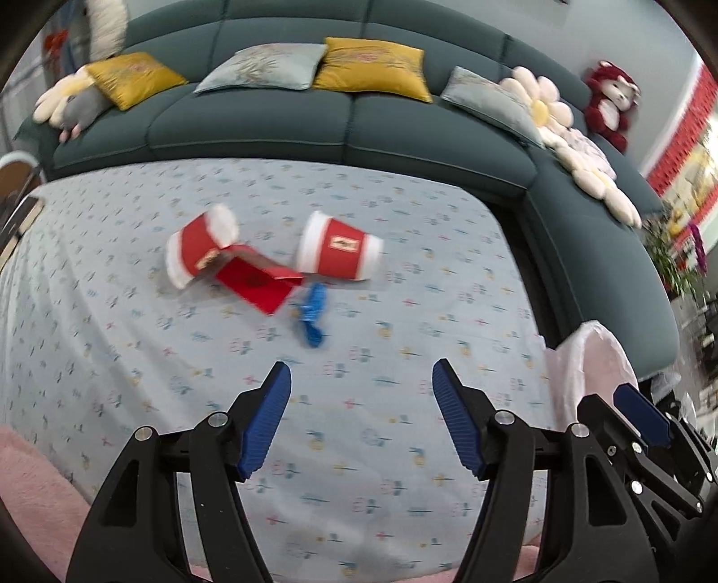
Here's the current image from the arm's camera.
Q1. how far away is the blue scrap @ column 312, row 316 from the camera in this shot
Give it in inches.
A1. Close to 10.8 inches.

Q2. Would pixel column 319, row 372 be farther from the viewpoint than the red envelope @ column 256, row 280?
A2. No.

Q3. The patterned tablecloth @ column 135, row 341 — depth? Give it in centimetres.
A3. That's 22.6 centimetres.

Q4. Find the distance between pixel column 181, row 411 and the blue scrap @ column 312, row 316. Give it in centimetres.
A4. It comes to 16.6 centimetres.

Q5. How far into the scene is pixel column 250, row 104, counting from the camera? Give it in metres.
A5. I'd estimate 0.669 metres.

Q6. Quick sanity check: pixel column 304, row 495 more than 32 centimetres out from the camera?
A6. No.

